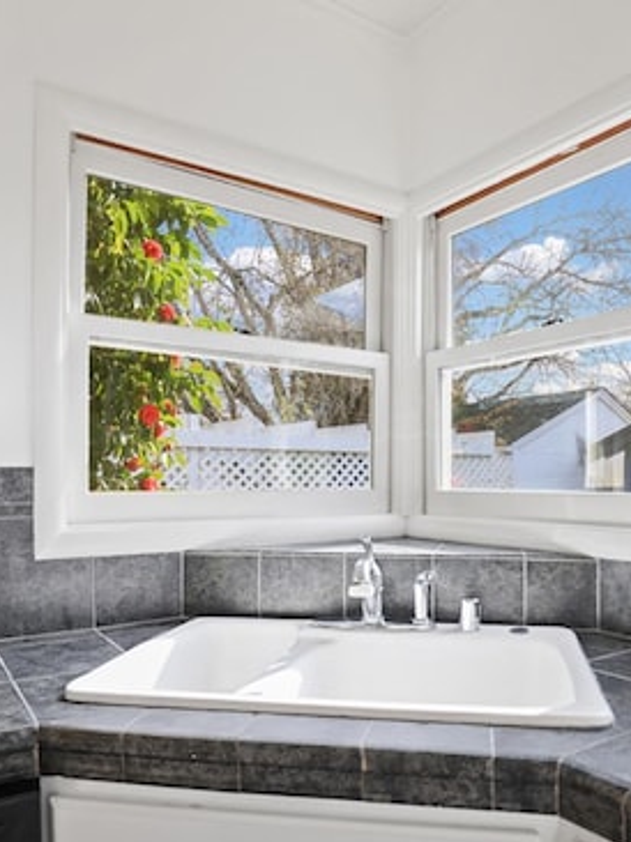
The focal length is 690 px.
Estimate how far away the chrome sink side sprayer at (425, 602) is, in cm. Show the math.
Opposite edges: (425, 570), (423, 628)
Real size ≈ 13.2 cm
Size in the image = √((425 - 423)² + (628 - 570)²) = 58 px
Distance from the camera = focal length · real size / size in the image = 690 · 13.2 / 58 = 157.0 cm
